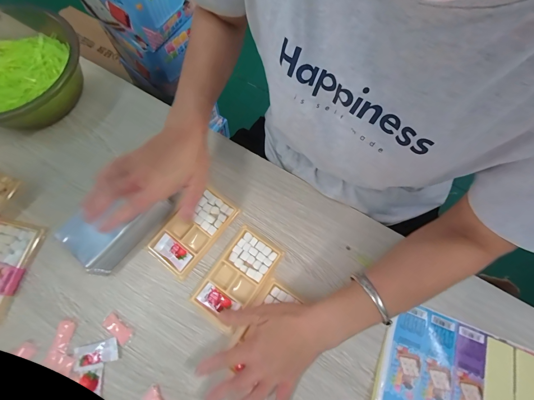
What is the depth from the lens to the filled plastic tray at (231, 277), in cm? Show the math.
Edge pixels: (268, 240), (209, 319)
Actual size across the line of sight ≈ 14.6 cm
Size in pixels = √((268 − 209)² + (319 − 240)²) = 99 px
Focal length ≈ 260 px
Distance = focal length × actual size ÷ size in pixels = 260 × 14.6 ÷ 99 = 38.3 cm
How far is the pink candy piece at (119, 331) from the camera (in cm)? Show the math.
Edge pixels: (105, 318), (129, 339)
Actual size across the line of sight ≈ 4.4 cm
Size in pixels = √((129 − 105)² + (339 − 318)²) = 32 px
Distance = focal length × actual size ÷ size in pixels = 260 × 4.4 ÷ 32 = 35.8 cm
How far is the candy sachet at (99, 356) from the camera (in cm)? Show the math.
Edge pixels: (73, 366), (118, 353)
Actual size across the line of sight ≈ 6.2 cm
Size in pixels = √((118 − 73)² + (366 − 353)²) = 47 px
Distance = focal length × actual size ÷ size in pixels = 260 × 6.2 ÷ 47 = 34.3 cm
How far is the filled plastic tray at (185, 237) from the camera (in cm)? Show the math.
Edge pixels: (222, 196), (163, 264)
Actual size across the line of sight ≈ 13.9 cm
Size in pixels = √((222 − 163)² + (264 − 196)²) = 90 px
Distance = focal length × actual size ÷ size in pixels = 260 × 13.9 ÷ 90 = 40.2 cm
